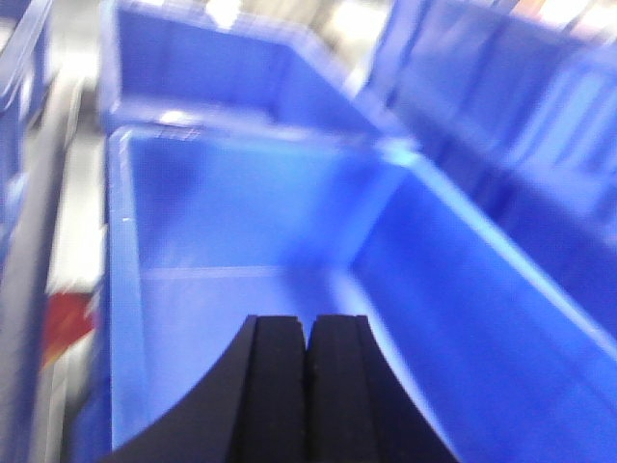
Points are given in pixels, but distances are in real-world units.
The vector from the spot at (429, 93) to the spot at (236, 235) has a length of 480 millimeters.
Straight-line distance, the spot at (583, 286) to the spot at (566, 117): 246 millimeters.
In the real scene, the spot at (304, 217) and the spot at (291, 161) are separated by 85 millimeters, point to point.
